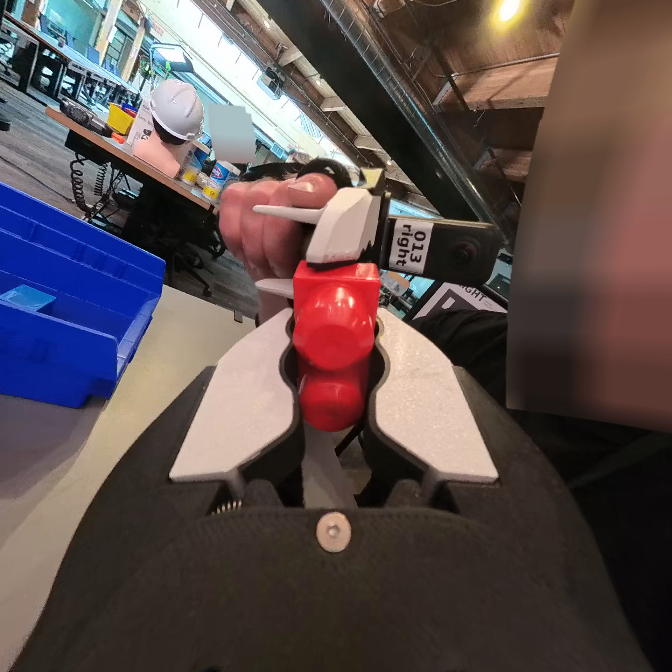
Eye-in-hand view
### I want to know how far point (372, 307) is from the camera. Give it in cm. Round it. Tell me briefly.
The camera is separated from point (372, 307) by 10 cm.

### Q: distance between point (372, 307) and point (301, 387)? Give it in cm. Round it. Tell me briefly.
As the crow flies, point (372, 307) to point (301, 387) is 4 cm.

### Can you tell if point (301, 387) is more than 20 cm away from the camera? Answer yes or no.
No

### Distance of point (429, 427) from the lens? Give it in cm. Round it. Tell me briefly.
The camera is separated from point (429, 427) by 7 cm.

